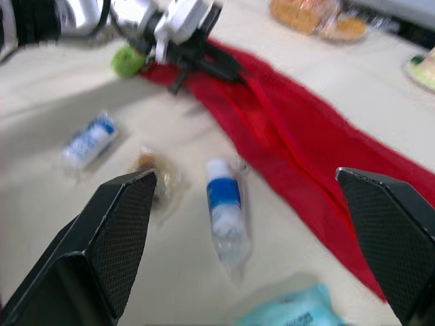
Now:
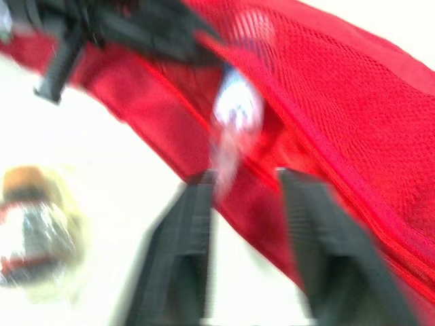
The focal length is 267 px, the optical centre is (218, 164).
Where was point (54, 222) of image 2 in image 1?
[161, 180]
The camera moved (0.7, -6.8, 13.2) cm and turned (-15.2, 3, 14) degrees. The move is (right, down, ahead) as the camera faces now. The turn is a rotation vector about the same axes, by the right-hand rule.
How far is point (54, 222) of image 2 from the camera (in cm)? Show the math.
Same point in image 1: (161, 180)
Lens distortion: small
Without the rotation = (161, 180) rotated by (15.2, -3, -14) degrees = (142, 124)
Shift in y = 124 - 222 = -98 px
Pixels from centre = 124 - 164 = -40 px
Depth = (focal length * move down - pixels from centre * move ahead) / shift = (267 * (-6.8) - (-40) * 13.2) / (-98) = (-1815.6 - (-528)) / (-98) = -1287.6 / (-98) = 13.1 cm
